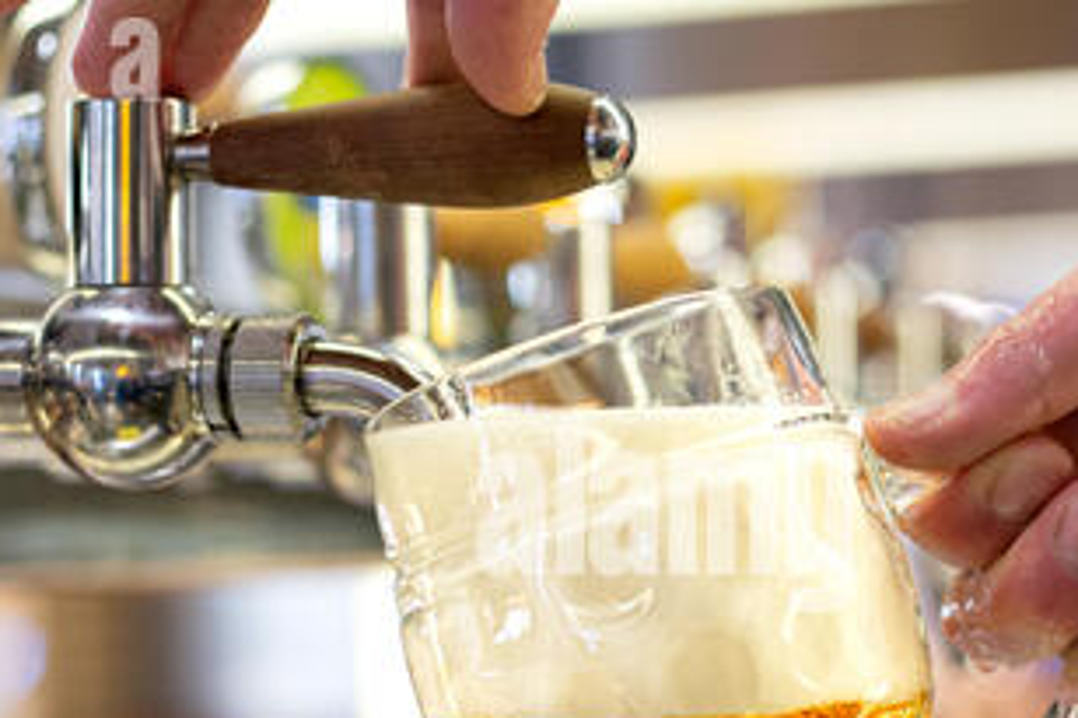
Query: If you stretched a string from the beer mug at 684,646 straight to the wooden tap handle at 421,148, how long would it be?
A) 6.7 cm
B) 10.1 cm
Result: B) 10.1 cm
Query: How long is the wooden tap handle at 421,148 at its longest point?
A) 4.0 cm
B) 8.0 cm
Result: B) 8.0 cm
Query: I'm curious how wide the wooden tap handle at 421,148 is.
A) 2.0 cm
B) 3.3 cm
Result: A) 2.0 cm
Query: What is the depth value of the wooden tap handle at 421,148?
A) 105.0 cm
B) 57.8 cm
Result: B) 57.8 cm
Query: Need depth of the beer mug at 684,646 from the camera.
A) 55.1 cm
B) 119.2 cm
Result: A) 55.1 cm
